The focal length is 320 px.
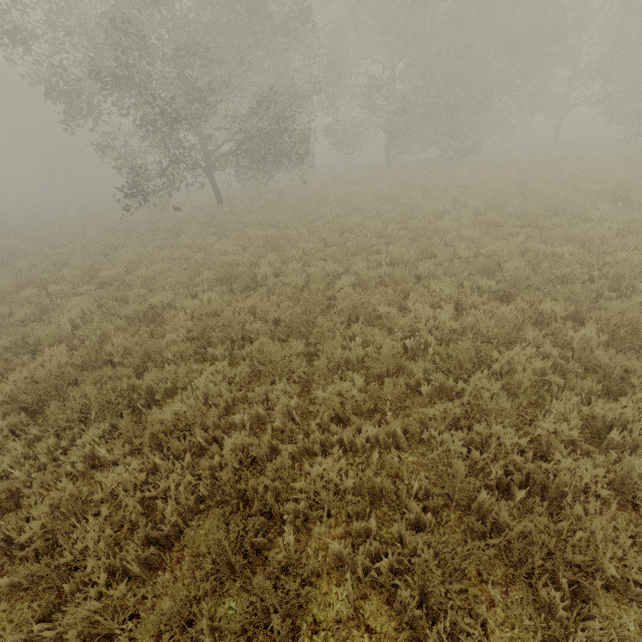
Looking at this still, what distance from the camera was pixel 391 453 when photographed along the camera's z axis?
3.79m

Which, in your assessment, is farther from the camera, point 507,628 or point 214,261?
point 214,261

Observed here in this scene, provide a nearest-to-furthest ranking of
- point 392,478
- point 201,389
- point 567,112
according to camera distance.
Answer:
1. point 392,478
2. point 201,389
3. point 567,112

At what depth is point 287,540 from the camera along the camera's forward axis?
2955 mm

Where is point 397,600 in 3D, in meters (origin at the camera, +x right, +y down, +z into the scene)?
(0.60, 2.17, 2.49)

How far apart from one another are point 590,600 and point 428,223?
1032 cm

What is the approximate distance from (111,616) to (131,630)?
208 mm

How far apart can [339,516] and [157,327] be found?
6252mm

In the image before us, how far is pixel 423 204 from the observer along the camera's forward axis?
1397cm

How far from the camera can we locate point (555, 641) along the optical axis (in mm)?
2344

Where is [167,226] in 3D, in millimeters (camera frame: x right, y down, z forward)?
(-7840, -4827, 16344)

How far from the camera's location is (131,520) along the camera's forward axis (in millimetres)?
3408

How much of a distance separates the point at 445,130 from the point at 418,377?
22.7 m

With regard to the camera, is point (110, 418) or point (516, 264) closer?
point (110, 418)

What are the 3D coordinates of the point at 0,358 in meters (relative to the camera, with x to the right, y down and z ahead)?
(-6.46, 0.76, 6.47)

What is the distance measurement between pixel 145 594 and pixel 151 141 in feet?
74.0

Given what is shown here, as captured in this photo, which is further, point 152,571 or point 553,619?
point 152,571

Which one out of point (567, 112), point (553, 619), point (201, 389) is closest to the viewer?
point (553, 619)

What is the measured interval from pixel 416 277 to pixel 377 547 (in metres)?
6.01

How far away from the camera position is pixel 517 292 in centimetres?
602

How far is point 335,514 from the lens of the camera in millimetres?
3340

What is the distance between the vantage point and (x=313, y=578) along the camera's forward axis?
113 inches
